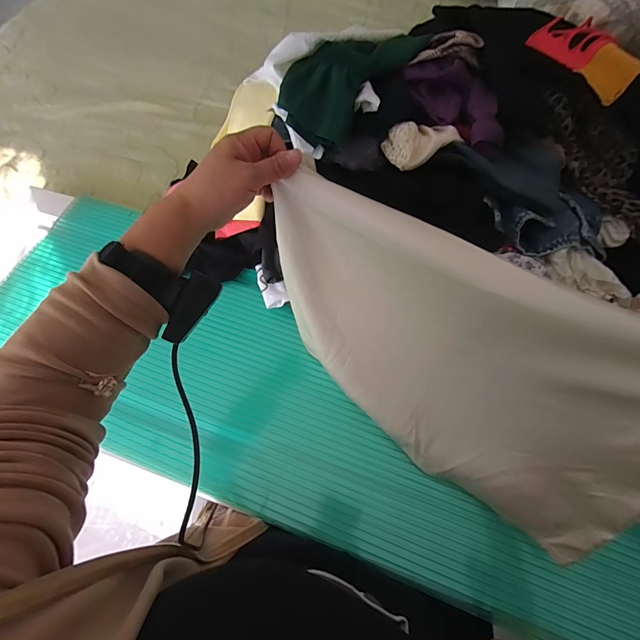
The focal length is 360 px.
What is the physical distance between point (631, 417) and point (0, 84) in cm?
157.8

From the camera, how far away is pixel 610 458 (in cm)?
35.3

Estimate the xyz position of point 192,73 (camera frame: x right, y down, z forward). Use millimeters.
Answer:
(-365, -707, 1021)

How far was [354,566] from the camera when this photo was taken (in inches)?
17.85

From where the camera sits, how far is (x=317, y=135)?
48.7 cm

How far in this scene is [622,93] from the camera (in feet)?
1.706

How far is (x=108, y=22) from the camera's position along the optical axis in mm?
1160

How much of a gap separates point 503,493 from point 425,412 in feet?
0.438

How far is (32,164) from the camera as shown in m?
0.884

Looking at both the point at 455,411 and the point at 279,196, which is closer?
the point at 279,196

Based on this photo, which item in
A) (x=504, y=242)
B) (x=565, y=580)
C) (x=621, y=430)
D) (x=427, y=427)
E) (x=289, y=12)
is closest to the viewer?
(x=621, y=430)

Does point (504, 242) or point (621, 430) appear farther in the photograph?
point (504, 242)

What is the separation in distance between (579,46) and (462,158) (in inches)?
11.28

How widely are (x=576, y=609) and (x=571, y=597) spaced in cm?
1.5

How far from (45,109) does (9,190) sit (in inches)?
10.99

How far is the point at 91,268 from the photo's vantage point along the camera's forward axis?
28.9 centimetres

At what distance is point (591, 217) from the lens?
1.870 feet

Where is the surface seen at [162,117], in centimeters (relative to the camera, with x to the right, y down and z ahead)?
(-41.5, -53.3, 93.8)

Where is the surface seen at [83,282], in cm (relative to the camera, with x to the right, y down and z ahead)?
(-18.8, -3.0, 28.4)

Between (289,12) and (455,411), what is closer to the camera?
(455,411)

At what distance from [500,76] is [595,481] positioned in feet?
2.030

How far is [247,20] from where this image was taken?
1127 mm

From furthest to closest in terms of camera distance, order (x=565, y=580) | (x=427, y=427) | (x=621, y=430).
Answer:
1. (x=565, y=580)
2. (x=427, y=427)
3. (x=621, y=430)
